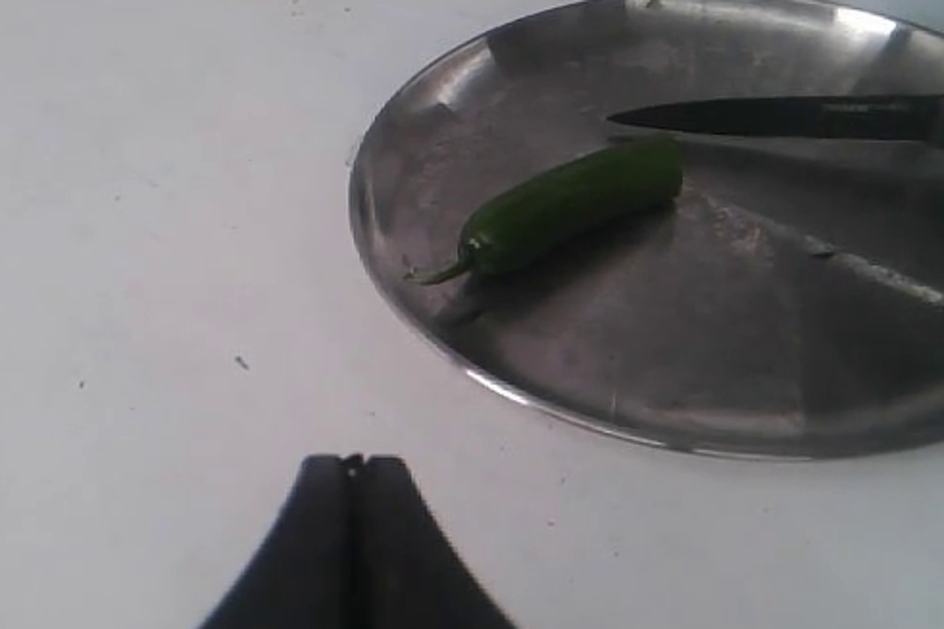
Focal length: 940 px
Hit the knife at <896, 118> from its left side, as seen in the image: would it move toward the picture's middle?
no
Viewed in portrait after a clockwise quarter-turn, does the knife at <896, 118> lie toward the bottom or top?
bottom
